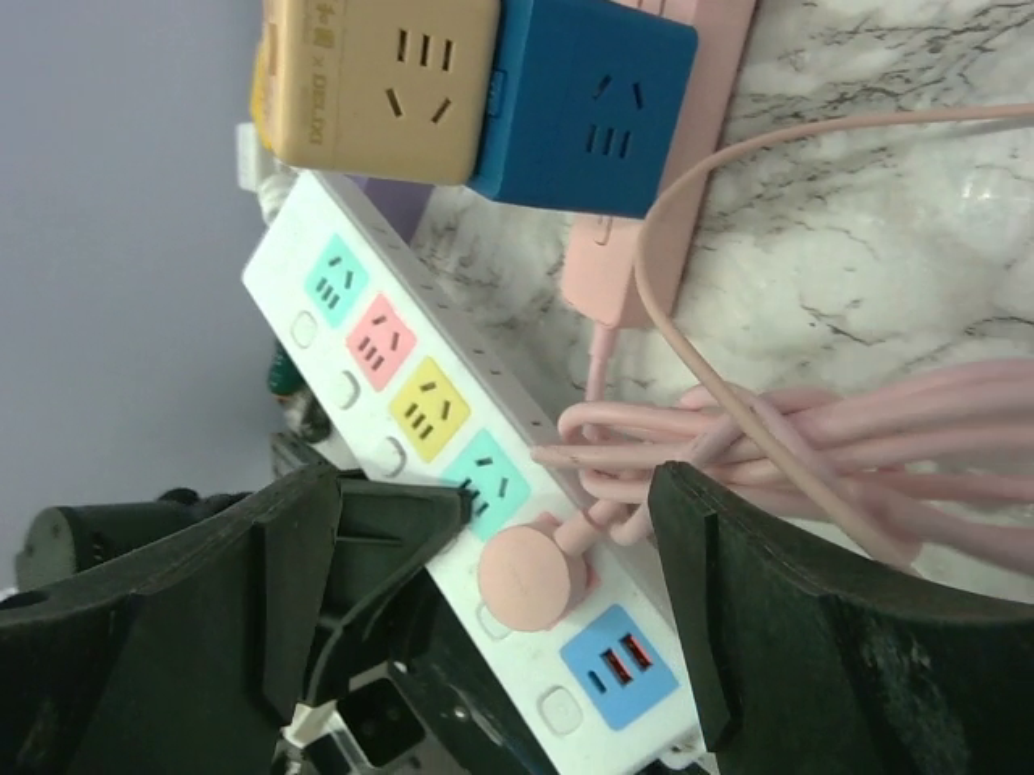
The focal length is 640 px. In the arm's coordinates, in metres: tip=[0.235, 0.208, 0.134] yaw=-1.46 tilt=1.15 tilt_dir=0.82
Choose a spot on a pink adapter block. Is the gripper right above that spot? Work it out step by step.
Pink adapter block: at (598, 283)
Spot straight below the gripper: (681, 442)
Offset right in the picture ≈ -0.065 m
Offset up in the picture ≈ 0.050 m
Picture right, in the arm's axes = (cos(yaw), sin(yaw)) = (cos(-1.46), sin(-1.46)) = (0.111, -0.994)
Picture up, in the arm's axes = (-sin(yaw), cos(yaw)) = (0.994, 0.111)
Move = offset right * picture right + offset up * picture up = -0.065 * (0.111, -0.994) + 0.050 * (0.994, 0.111) = (0.042, 0.070) m
Goal = tip + move = (0.235, 0.208) + (0.042, 0.070) = (0.277, 0.278) m
Distance to move = sqrt(0.042^2 + 0.070^2) = 0.082 m
Lined up (within 0.02 m)? 0.082 >= 0.02, so no
